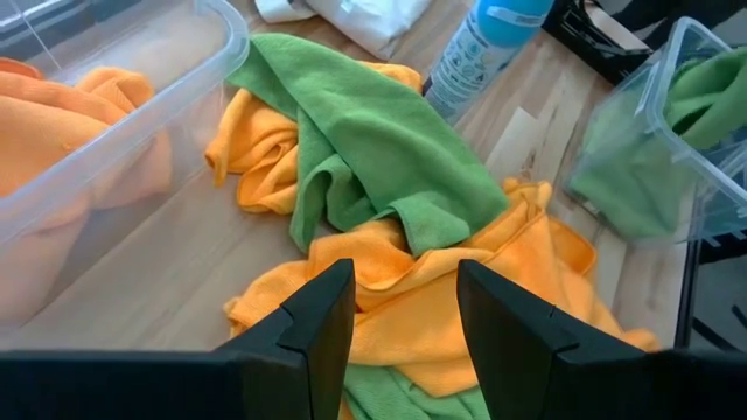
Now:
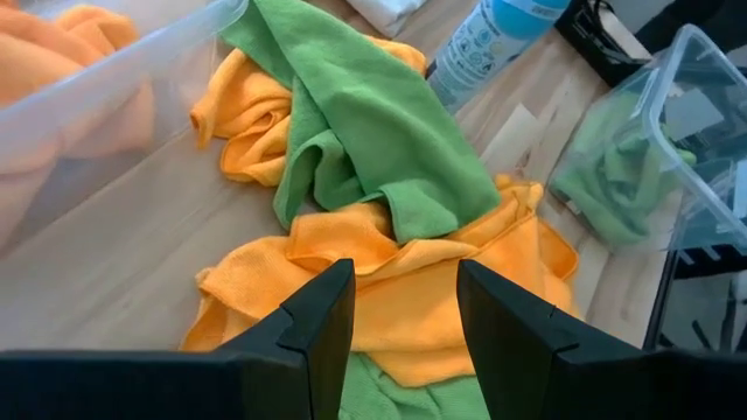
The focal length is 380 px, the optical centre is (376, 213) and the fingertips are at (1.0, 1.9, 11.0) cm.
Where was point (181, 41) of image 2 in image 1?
[192, 91]
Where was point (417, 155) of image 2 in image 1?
[422, 169]
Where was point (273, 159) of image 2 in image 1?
[286, 188]
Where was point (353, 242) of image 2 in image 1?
[369, 259]
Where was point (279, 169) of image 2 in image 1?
[292, 197]
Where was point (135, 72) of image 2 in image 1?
[154, 124]
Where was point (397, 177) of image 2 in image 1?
[405, 192]
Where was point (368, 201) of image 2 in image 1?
[380, 218]
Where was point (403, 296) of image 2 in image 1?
[424, 307]
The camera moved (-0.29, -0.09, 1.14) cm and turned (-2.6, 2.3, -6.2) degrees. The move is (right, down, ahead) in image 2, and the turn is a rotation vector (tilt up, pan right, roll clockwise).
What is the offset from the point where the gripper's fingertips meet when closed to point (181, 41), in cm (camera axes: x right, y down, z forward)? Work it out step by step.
Same point in image 1: (192, 91)
Lens distortion: small
Without the rotation = (192, 91) rotated by (2.6, -2.3, 6.2) degrees = (185, 48)
Disparity in y = 48 - 41 = 7 px, too small to triangulate
Depth by eye ≈ 19.9 cm
Right of the camera = (x - centre x) × depth / focal length = (181 - 376) × 19.9 / 380 = -10.2 cm
Down from the camera = (y - centre y) × depth / focal length = (41 - 213) × 19.9 / 380 = -9.0 cm
Offset = (right, down, depth) - fingertips = (-10.2, -9.0, 19.9) - (1.0, 1.9, 11.0) = (-11.2, -10.9, 8.9) cm
Would closing now pinch that exact spot? no
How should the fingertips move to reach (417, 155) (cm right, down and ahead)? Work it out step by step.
Same point in image 1: (422, 169)
Lens distortion: small
Without the rotation = (422, 169) rotated by (2.6, -2.3, 6.2) degrees = (412, 156)
Disparity in x = 412 - 417 = -5 px, too small to triangulate
Depth by eye ≈ 36.6 cm
Right of the camera = (x - centre x) × depth / focal length = (417 - 376) × 36.6 / 380 = 3.9 cm
Down from the camera = (y - centre y) × depth / focal length = (155 - 213) × 36.6 / 380 = -5.6 cm
Offset = (right, down, depth) - fingertips = (3.9, -5.6, 36.6) - (1.0, 1.9, 11.0) = (2.9, -7.5, 25.6) cm
Would closing now pinch that exact spot? no
